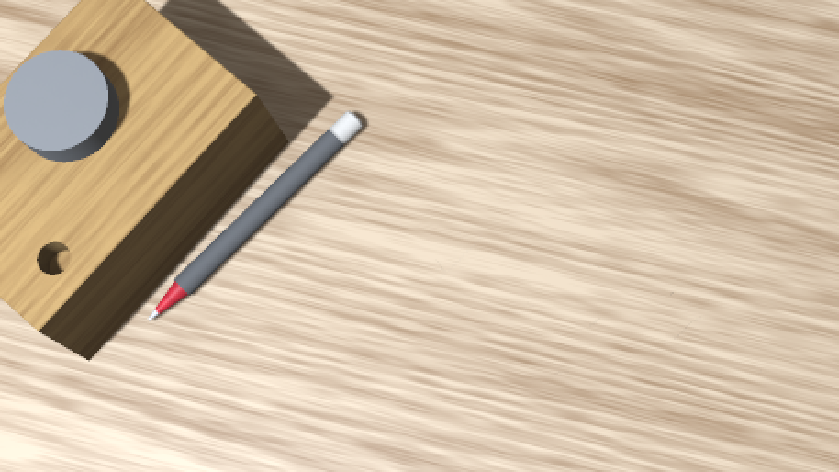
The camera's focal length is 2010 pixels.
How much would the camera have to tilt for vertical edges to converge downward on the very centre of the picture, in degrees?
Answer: roughly 14 deg
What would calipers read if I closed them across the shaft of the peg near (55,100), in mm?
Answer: roughly 42 mm
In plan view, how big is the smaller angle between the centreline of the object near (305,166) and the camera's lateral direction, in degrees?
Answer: roughly 45 deg
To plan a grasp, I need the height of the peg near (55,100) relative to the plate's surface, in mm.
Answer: roughly 17 mm
